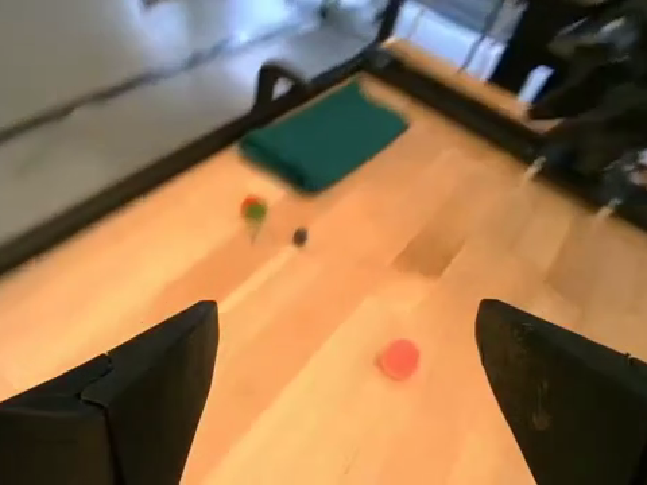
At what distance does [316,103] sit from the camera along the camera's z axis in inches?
24.10

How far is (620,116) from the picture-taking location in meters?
0.436

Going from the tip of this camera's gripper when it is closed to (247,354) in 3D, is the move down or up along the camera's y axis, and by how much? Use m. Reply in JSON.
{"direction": "down", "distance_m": 0.075}

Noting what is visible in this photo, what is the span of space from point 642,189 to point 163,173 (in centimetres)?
66.1

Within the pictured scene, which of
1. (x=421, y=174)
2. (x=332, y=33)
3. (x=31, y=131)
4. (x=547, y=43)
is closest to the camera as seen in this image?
(x=421, y=174)

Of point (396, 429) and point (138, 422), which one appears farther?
point (396, 429)

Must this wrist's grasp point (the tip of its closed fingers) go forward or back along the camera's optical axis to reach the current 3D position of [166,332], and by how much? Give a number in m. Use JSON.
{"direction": "back", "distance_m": 0.024}

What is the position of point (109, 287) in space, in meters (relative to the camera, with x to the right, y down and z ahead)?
(-0.188, 0.040, 0.371)

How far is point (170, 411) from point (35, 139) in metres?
2.002

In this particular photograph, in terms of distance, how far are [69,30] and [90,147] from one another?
897 mm

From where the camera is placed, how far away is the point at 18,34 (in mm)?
2046

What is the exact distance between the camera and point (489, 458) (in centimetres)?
36.0

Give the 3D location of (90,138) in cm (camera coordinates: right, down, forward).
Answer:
(-96.3, -43.2, 174.6)

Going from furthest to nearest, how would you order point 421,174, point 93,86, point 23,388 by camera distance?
point 93,86, point 421,174, point 23,388

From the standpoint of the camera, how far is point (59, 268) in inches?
14.59

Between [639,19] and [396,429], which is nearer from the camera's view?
[396,429]

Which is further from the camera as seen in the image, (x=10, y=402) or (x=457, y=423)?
(x=457, y=423)

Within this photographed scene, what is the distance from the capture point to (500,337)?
0.090 m

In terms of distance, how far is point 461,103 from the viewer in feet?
2.346

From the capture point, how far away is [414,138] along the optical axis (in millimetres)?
638

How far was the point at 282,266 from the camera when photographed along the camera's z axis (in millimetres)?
434

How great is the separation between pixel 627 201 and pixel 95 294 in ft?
2.226

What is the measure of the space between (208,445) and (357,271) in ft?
0.721

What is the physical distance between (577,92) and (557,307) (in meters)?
0.227

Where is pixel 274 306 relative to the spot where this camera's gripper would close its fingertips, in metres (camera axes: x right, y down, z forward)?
(-0.049, 0.039, 0.291)

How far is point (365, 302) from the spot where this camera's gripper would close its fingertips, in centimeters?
32.5

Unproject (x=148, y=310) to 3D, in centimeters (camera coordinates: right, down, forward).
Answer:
(-15.1, 5.9, 36.8)
